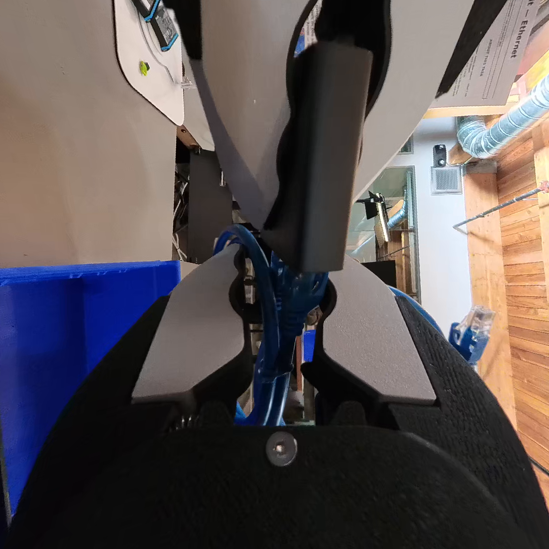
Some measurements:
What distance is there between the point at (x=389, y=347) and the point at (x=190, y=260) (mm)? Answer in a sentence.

The Euclidean distance from the point at (x=389, y=347) to the point at (x=190, y=260) measures 530 millimetres.

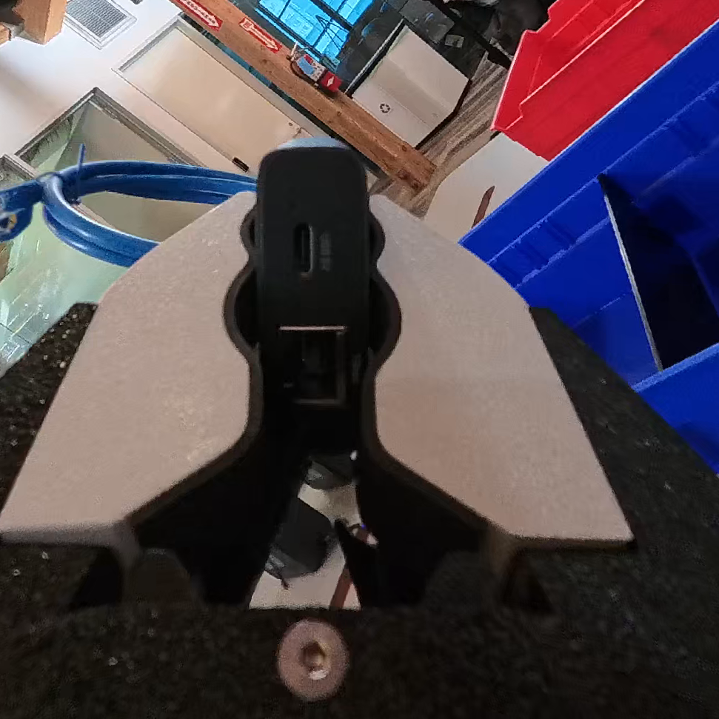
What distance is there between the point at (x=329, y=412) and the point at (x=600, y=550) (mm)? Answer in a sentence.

The Euclidean distance from the point at (x=329, y=412) to the point at (x=600, y=550) measures 45 millimetres.

